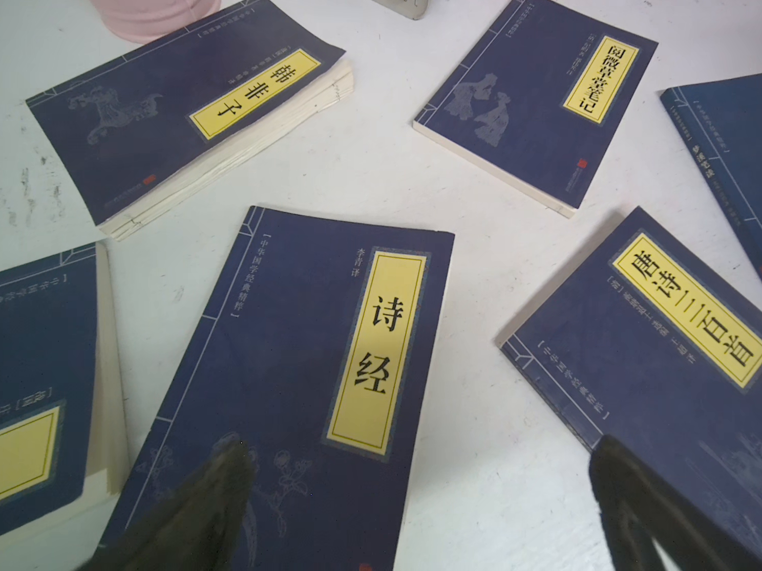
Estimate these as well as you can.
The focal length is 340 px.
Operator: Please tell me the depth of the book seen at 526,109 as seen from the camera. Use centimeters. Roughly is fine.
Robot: 27 centimeters
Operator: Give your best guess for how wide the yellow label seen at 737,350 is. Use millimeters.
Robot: 31 millimeters
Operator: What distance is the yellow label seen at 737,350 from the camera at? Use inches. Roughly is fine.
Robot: 8 inches
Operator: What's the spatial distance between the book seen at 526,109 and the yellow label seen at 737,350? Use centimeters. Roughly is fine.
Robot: 21 centimeters
